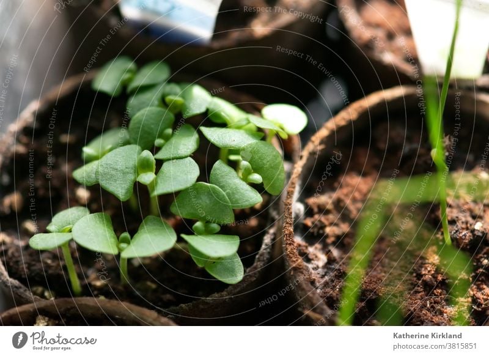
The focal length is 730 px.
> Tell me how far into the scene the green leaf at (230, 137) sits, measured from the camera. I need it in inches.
6.0 in
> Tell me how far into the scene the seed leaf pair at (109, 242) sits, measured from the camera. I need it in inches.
5.6 in
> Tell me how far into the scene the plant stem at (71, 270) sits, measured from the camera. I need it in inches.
6.2 in
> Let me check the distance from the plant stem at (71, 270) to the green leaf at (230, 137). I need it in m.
0.045 m
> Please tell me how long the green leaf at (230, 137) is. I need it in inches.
0.5 in
